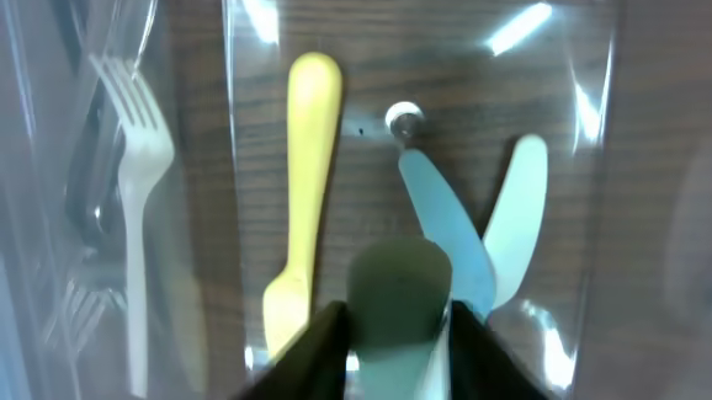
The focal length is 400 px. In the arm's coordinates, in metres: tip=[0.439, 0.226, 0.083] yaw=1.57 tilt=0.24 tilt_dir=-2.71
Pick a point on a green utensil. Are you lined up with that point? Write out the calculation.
Green utensil: at (397, 288)
Going straight down, the gripper lands at: (389, 323)
Error right in the picture ≈ 0.003 m
Error up in the picture ≈ 0.014 m
Picture right, in the arm's axes = (cos(yaw), sin(yaw)) = (cos(1.57), sin(1.57)) = (0.001, 1.000)
Picture up, in the arm's axes = (-sin(yaw), cos(yaw)) = (-1.000, 0.001)
Move = error right * picture right + error up * picture up = 0.003 * (0.001, 1.000) + 0.014 * (-1.000, 0.001) = (-0.014, 0.003) m
New position = tip + move = (0.439, 0.226) + (-0.014, 0.003) = (0.425, 0.229) m
Distance to move = sqrt((-0.014)^2 + 0.003^2) = 0.014 m
Lined up (within 0.02 m)? 0.014 < 0.02, so yes
